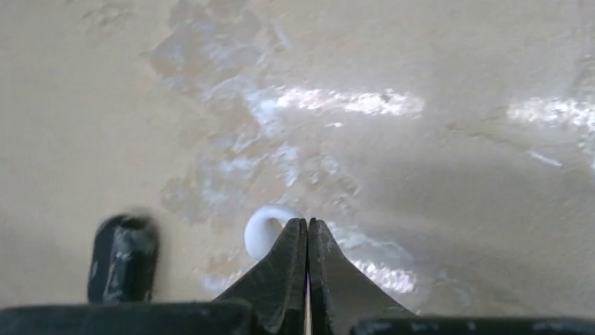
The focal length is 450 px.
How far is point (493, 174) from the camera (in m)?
0.177
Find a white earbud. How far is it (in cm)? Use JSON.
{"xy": [267, 228], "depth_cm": 15.4}
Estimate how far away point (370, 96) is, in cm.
20.2
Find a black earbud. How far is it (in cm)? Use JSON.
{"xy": [124, 257], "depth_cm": 25.1}
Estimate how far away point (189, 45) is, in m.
0.256
